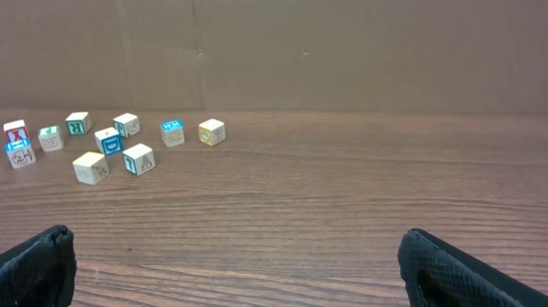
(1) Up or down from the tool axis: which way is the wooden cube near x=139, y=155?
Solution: down
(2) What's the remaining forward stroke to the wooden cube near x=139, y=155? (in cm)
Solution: 32.0
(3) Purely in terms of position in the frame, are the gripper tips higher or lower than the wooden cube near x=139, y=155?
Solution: Lower.
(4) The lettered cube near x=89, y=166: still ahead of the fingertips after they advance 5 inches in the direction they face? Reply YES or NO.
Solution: YES.
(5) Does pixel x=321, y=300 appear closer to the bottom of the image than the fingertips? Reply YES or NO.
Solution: YES.
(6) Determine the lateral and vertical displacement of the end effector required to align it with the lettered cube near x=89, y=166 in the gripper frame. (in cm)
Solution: 20.6 to the left, then 15.6 down
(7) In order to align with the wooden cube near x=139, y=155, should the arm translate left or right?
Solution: left
